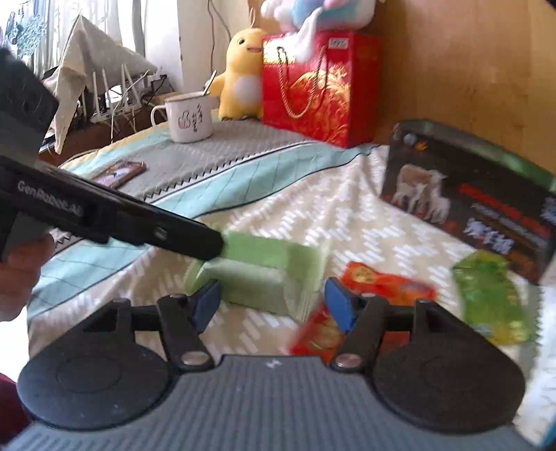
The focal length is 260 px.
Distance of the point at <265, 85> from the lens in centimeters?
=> about 46.7 centimeters
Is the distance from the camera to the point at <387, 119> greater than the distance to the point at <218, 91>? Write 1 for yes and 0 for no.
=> 0
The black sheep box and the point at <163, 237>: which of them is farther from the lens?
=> the black sheep box
